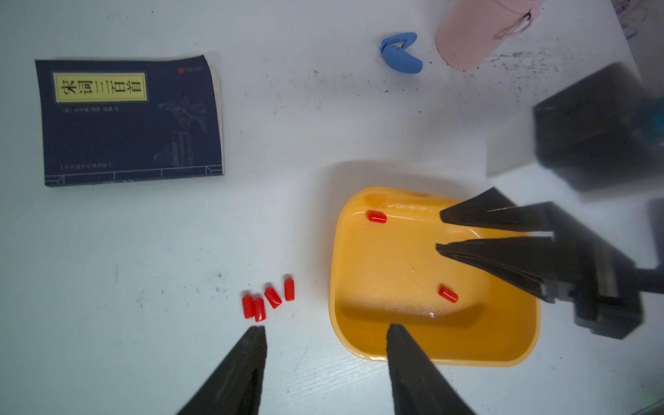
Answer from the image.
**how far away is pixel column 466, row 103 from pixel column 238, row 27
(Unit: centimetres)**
roughly 36.1 centimetres

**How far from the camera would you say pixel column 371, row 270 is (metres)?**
0.302 metres.

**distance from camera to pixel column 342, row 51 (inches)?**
About 13.8 inches.

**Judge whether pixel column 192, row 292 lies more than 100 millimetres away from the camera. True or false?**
True.

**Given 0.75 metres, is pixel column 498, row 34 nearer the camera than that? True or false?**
True.

